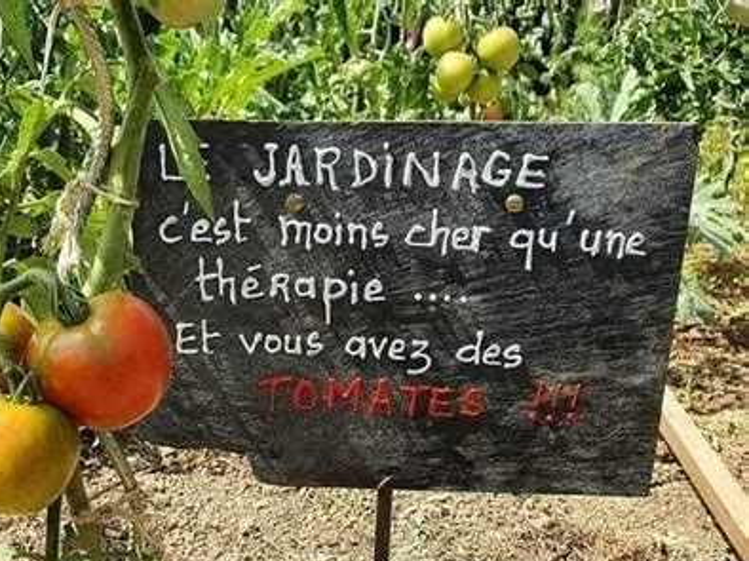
1. What is the depth value of the orange tomato at pixel (14, 455)? No need to be exact.
~3ft
2. What is the depth value of the surface at (552, 539)? No need to be exact.
~6ft
3. What is the depth value of the red tomato at pixel (105, 362)? No need to be exact.
~3ft
4. What is the depth value of the surface at (339, 303)? No need to be exact.
~4ft
5. What is the depth value of the surface at (586, 428)? No need to be exact.
~4ft
6. What is the depth value of the surface at (272, 259)? No need to be exact.
~4ft
